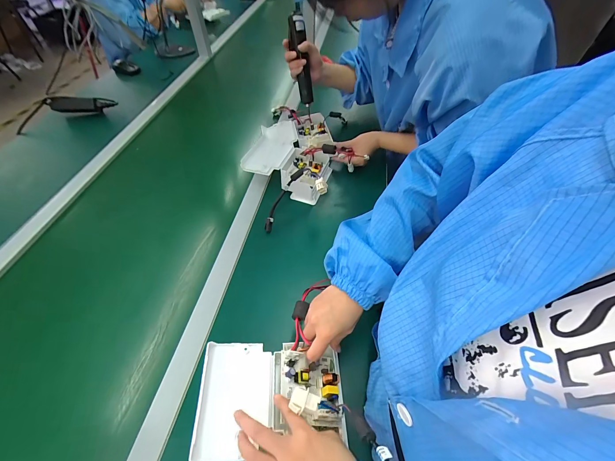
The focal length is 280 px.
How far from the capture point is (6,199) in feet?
2.717

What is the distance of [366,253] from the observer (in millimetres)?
368

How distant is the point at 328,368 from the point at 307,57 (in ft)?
2.330

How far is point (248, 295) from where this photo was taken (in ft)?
1.933

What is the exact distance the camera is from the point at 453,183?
0.315 meters

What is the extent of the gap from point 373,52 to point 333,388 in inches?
29.46

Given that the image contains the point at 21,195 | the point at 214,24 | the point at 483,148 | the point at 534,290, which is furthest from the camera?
the point at 214,24

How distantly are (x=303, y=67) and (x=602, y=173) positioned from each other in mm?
706

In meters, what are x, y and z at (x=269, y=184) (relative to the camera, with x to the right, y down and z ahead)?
(-0.089, -0.109, 0.660)

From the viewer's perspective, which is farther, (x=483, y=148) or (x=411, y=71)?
(x=411, y=71)

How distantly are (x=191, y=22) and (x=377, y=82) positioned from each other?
0.780m

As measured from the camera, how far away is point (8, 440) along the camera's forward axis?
2.170ft

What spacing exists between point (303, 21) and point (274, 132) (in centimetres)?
27.4

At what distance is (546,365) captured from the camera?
157 mm

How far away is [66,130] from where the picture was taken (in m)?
0.895

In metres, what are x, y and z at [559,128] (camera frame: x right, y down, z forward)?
(0.186, -0.075, 0.207)

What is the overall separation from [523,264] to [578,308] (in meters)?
0.034

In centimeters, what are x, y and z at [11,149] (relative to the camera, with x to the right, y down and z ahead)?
(-83.4, -22.8, 78.8)

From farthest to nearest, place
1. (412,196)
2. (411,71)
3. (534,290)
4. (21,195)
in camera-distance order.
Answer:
1. (21,195)
2. (411,71)
3. (412,196)
4. (534,290)

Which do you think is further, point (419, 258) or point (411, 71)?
point (411, 71)

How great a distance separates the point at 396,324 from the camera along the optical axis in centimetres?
29.0

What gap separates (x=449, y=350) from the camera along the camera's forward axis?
193mm
